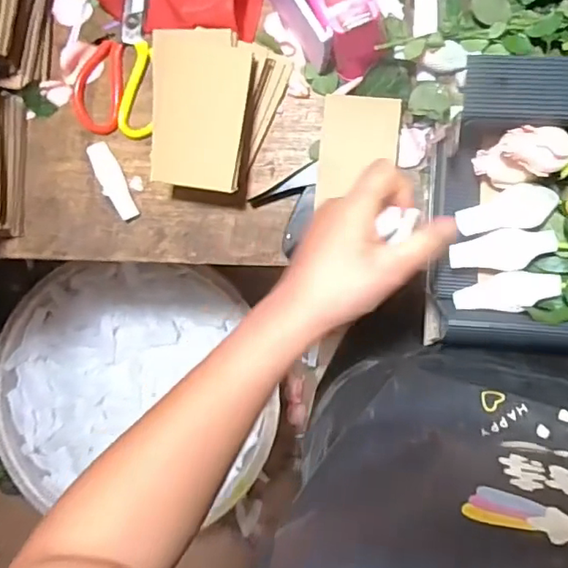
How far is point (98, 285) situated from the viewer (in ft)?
3.560

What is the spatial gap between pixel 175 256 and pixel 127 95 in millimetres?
183

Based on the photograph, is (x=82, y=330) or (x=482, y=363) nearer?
(x=482, y=363)

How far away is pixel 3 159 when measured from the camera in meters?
0.572

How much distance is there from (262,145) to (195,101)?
0.275 ft

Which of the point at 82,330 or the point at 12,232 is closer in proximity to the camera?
the point at 12,232

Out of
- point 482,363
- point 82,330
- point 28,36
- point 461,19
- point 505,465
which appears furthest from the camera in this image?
point 82,330

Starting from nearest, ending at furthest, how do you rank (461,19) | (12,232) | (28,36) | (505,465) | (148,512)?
(505,465), (148,512), (461,19), (28,36), (12,232)

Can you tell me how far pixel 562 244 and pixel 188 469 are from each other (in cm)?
31.3

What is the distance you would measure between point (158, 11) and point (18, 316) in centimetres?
75.7

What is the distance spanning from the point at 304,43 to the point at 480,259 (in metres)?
0.295

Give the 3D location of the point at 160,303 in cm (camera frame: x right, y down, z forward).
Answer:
(-23.1, 2.9, 108.0)

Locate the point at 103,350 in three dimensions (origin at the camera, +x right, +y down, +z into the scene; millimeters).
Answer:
(-333, 114, 1090)

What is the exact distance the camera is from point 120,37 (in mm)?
567

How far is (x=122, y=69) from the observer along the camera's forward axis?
0.574 m

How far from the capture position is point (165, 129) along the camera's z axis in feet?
1.727

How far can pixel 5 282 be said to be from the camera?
5.347ft

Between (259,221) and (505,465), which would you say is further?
(259,221)

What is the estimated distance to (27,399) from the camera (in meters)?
1.154

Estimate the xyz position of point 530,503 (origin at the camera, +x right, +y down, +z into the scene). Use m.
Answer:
(0.102, 0.088, 0.225)

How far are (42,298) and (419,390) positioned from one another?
923mm

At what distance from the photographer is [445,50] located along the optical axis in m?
0.472

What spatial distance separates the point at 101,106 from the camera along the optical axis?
58.4 centimetres
